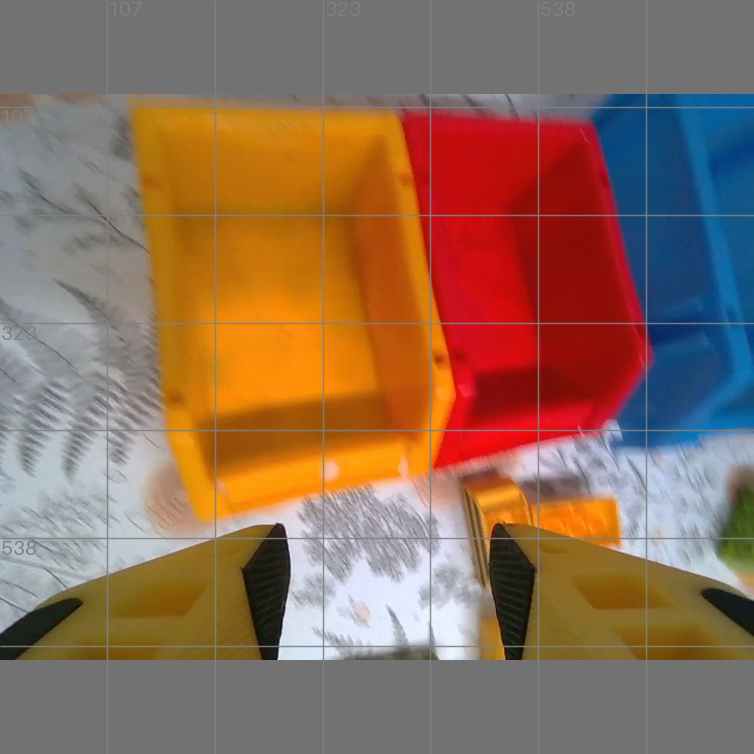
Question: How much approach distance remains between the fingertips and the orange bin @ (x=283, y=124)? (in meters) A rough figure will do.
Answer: Around 0.16 m to go.

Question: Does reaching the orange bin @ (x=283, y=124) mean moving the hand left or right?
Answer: Left!

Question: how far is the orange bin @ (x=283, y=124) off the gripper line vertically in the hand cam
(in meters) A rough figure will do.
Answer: Go 0.08 m up.

